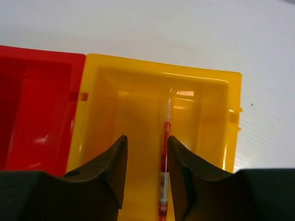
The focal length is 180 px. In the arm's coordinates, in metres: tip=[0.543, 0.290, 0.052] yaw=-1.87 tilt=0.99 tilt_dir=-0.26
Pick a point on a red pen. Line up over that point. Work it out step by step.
Red pen: at (164, 170)
Going straight down, the gripper lands at: (150, 139)
Offset right in the image: about 0.014 m
Offset up in the image: about -0.032 m
Image right, in the arm's axes = (cos(yaw), sin(yaw)) = (cos(-1.87), sin(-1.87)) = (-0.295, -0.956)
Image up, in the arm's axes = (-sin(yaw), cos(yaw)) = (0.956, -0.295)
Move = offset right * image right + offset up * image up = 0.014 * (-0.295, -0.956) + (-0.032) * (0.956, -0.295) = (-0.035, -0.004) m
Target = tip + move = (0.543, 0.290) + (-0.035, -0.004) = (0.508, 0.286) m
Distance to move = sqrt((-0.035)^2 + (-0.004)^2) = 0.035 m
Lined up to begin with (within 0.02 m)? 0.035 >= 0.02, so no
